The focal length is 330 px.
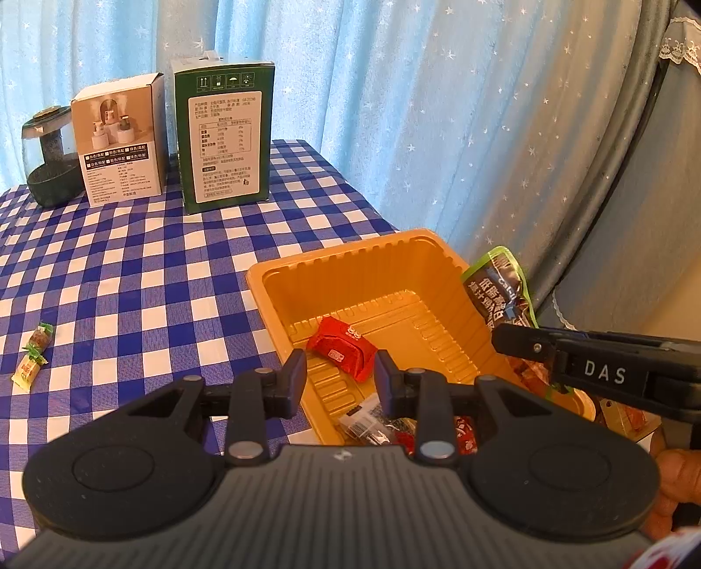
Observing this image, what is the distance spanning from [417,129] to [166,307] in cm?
69.8

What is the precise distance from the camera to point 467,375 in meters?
0.302

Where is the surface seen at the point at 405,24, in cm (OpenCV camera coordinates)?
(14.1, -55.7, 55.3)

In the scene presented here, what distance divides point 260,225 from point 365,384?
0.252m

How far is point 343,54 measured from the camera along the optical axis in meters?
0.623

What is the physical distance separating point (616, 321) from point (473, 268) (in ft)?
3.487

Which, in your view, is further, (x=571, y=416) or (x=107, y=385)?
(x=107, y=385)

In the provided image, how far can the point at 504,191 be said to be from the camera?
0.975 metres

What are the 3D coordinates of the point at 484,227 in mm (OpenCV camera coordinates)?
(511, -178, 1086)

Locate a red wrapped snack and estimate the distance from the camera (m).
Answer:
[342,348], 0.283 m

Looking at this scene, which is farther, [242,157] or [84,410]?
[242,157]

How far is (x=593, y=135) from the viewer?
0.703m

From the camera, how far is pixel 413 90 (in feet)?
2.211

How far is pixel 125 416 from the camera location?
6.3 cm

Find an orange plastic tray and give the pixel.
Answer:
(281, 280)

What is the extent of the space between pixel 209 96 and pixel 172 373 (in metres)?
0.313

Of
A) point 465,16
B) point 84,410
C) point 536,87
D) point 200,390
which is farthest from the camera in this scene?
point 536,87

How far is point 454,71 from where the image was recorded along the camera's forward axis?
627mm

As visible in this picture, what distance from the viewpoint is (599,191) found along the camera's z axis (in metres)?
0.811
